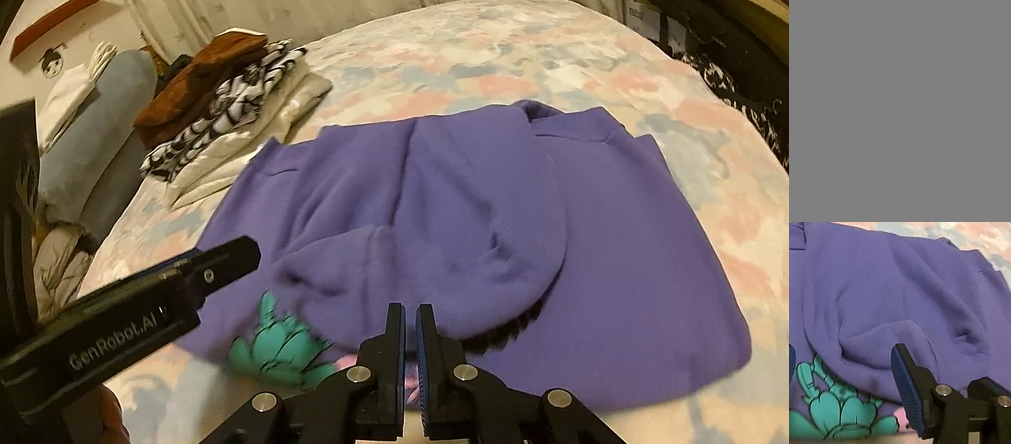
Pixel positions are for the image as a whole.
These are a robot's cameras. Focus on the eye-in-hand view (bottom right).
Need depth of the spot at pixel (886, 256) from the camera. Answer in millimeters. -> 305 millimeters.
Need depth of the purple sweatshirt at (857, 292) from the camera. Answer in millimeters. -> 257 millimeters.
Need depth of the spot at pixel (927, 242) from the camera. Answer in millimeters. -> 350 millimeters.
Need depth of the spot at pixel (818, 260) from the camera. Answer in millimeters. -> 266 millimeters.
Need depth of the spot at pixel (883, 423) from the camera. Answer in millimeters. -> 207 millimeters.
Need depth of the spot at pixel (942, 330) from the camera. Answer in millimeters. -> 280 millimeters.
